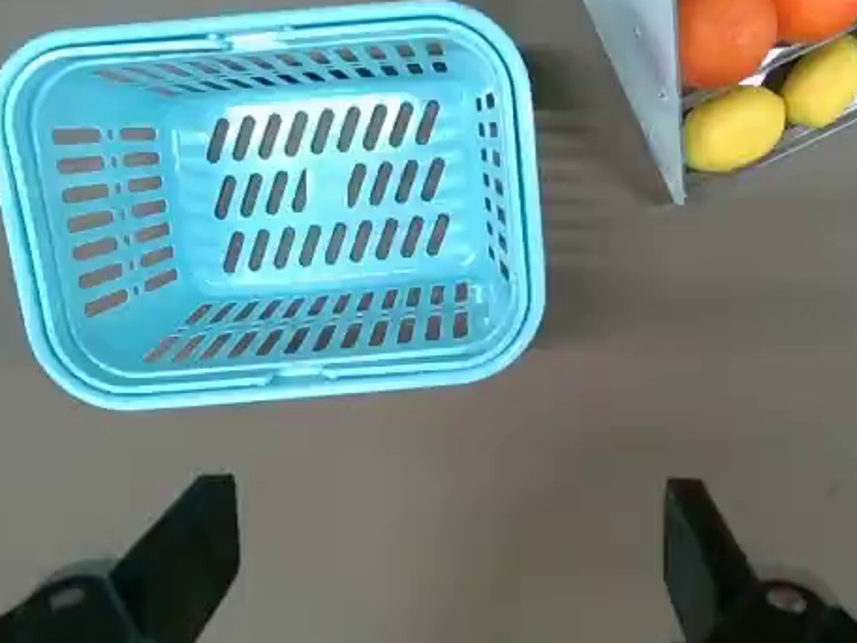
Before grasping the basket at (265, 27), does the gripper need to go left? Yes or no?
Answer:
yes
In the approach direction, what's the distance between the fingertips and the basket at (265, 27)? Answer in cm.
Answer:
28.4 cm
